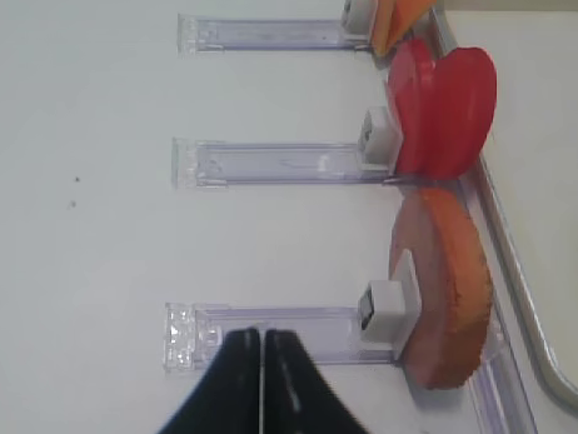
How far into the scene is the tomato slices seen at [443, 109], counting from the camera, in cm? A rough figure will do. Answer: ~37 cm
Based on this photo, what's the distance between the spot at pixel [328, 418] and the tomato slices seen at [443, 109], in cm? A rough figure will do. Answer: ~31 cm
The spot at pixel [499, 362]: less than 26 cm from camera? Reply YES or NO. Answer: NO
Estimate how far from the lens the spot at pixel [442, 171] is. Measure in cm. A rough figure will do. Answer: ~39 cm
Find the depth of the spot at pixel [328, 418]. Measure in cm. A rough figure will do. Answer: ~8 cm
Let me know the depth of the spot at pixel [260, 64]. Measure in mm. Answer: ~488 mm
